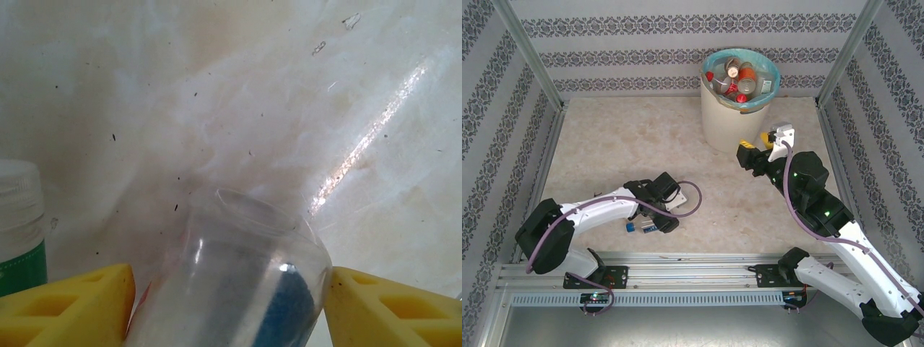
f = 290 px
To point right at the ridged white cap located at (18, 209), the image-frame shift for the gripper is up.
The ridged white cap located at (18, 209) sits 3.5 inches from the camera.
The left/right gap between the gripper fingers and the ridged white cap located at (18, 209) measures 2.6 inches to the left.
